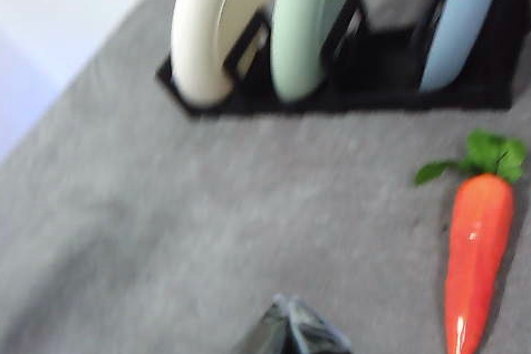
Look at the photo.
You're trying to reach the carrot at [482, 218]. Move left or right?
right
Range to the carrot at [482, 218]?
about 0.349 metres
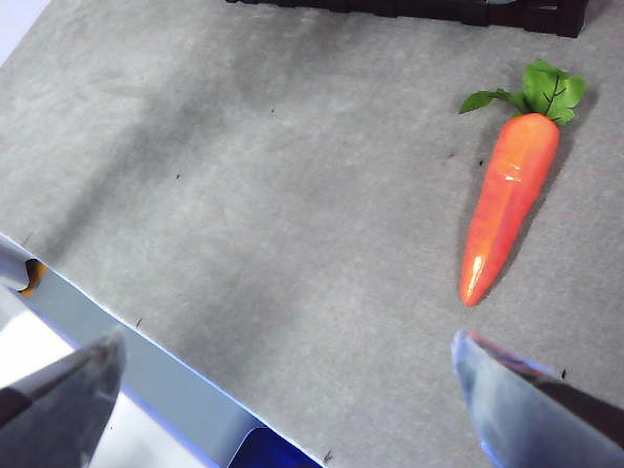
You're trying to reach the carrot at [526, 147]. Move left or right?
right
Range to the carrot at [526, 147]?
about 0.324 metres
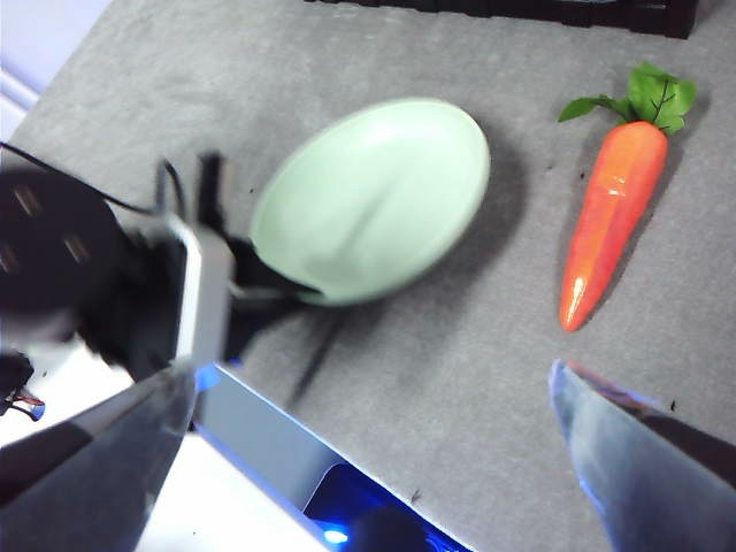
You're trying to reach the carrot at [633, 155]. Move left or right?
right
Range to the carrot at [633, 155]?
about 0.322 metres
